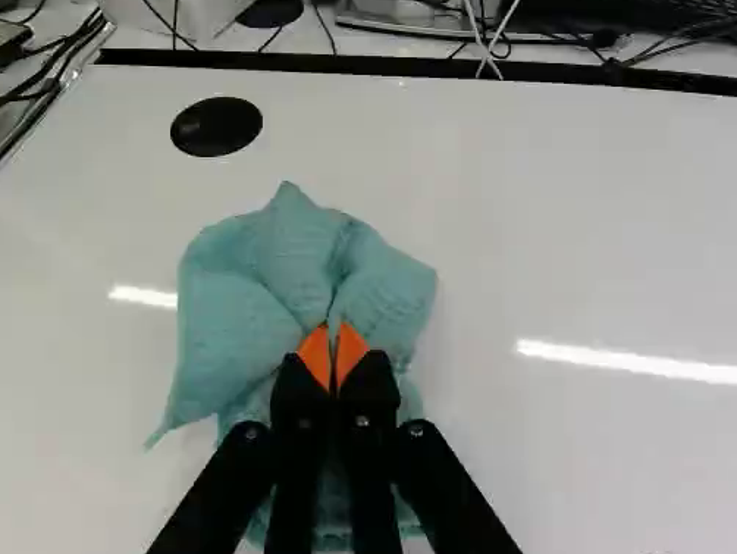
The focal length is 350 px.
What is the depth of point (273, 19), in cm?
41.6
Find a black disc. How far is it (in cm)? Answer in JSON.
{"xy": [218, 125], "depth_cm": 33.2}
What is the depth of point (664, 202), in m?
0.272
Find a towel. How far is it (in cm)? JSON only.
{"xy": [289, 268], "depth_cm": 22.3}
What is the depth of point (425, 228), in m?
0.266
